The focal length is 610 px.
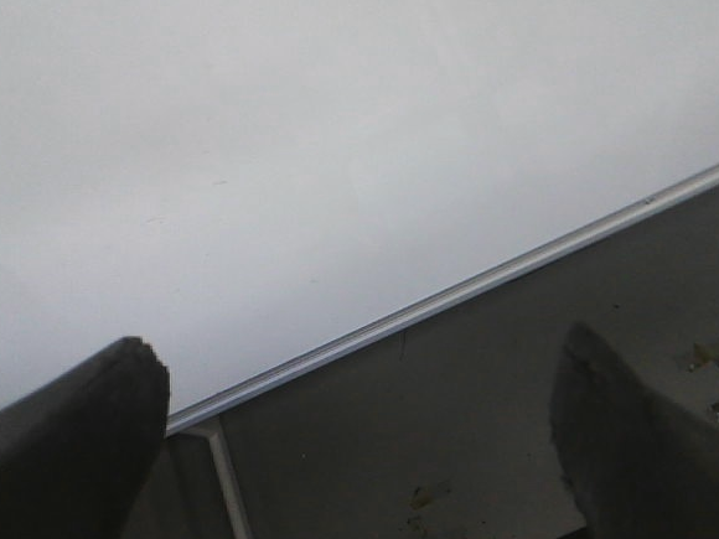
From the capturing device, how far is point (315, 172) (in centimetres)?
37.2

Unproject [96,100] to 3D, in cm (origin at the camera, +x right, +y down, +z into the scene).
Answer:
(-13.8, -8.8, 31.8)

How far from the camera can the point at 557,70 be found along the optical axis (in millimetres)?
368

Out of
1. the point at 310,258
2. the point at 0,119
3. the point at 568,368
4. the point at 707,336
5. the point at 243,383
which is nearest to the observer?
the point at 568,368

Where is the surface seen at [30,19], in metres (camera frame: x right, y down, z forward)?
(-0.157, -0.120, 0.289)

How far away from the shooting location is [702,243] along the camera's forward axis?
1091mm

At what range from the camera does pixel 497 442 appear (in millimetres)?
1056

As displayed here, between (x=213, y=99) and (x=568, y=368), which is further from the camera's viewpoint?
(x=213, y=99)

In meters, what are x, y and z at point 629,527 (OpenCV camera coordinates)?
(0.040, 0.038, 0.092)

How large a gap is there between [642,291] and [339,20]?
0.934m

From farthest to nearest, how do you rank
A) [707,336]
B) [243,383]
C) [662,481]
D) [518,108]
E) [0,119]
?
[707,336], [243,383], [518,108], [0,119], [662,481]

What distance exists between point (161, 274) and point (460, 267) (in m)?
0.207

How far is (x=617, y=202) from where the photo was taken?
440 millimetres

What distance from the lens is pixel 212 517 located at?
1.018m

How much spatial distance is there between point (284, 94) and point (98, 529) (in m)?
0.280

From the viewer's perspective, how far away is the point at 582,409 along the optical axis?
105 millimetres

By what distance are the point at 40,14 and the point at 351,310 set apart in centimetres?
26.1

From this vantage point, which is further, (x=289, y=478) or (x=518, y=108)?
(x=289, y=478)

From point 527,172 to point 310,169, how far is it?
148 millimetres

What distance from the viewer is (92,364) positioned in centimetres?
10.0

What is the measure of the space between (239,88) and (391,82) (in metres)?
0.087

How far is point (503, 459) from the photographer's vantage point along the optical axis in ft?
3.429
